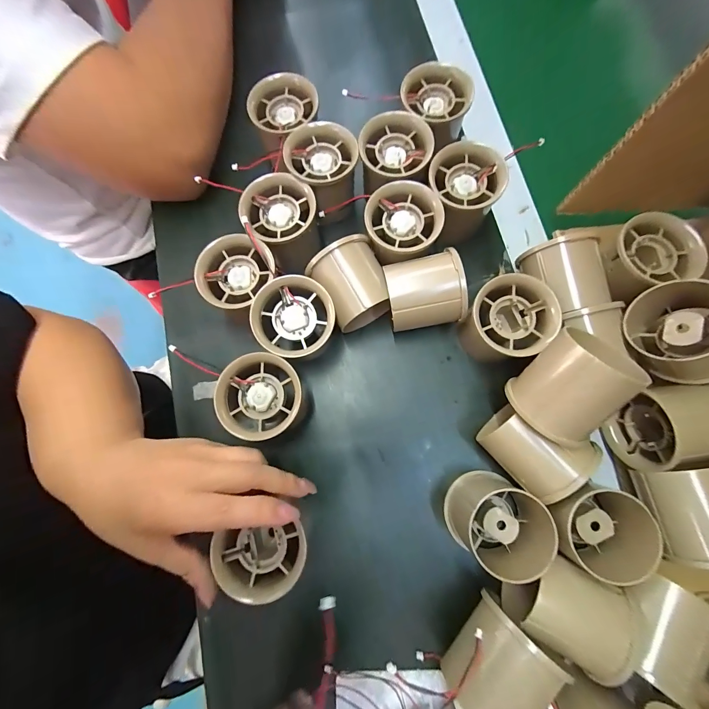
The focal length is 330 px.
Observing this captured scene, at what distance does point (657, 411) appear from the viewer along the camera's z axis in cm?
20.8

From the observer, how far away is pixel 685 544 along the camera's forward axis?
0.620ft

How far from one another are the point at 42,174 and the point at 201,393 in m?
0.34

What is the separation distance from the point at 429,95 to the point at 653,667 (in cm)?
39.6

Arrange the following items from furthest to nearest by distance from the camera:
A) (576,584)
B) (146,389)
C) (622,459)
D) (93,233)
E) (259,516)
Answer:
(93,233) > (146,389) > (622,459) > (576,584) > (259,516)

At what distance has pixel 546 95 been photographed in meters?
0.96

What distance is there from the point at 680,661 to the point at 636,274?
0.730ft

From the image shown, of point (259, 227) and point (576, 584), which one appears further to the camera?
point (259, 227)

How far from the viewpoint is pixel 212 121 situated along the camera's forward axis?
0.26 metres

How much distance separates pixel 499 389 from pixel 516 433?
2.40 inches

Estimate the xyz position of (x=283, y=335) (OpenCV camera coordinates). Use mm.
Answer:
(-49, -13, 225)

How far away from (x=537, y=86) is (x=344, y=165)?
106.9cm

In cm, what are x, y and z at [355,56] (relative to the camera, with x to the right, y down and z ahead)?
(0.2, -36.2, 39.9)

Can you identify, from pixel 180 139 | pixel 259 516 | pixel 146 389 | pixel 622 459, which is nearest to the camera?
pixel 259 516

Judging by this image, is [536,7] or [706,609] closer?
[706,609]

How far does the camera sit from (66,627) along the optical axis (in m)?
0.26

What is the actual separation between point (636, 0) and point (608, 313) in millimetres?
1069

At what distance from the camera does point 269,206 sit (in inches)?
9.86

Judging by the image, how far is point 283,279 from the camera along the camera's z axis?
223mm

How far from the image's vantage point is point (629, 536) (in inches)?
8.25

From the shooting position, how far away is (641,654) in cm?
17.2

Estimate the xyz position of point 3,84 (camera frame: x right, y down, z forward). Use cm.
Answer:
(-21.1, -16.3, 19.8)

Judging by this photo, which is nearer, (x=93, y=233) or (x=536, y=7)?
(x=93, y=233)
